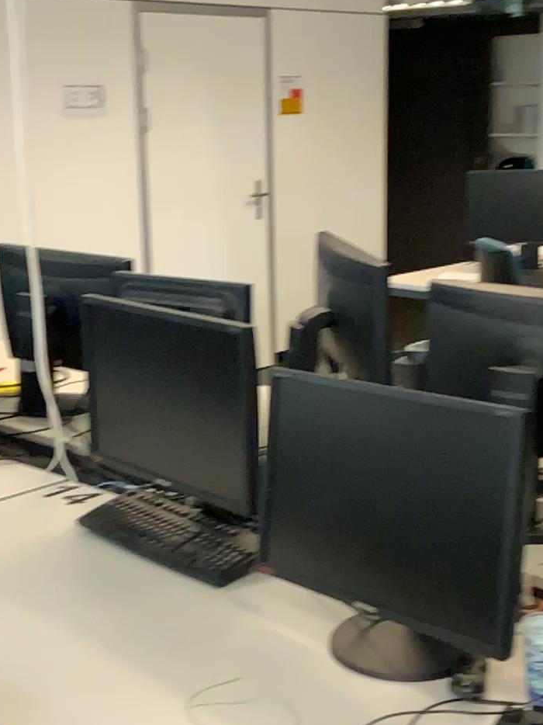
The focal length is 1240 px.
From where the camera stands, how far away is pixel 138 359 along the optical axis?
95.9 inches

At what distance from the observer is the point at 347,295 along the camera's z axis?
2962mm

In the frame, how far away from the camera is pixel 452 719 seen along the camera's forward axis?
178 cm

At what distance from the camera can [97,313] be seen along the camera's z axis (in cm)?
250

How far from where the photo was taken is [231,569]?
2.32 metres

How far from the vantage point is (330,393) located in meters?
2.02

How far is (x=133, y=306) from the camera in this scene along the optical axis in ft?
8.01

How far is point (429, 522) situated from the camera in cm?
186
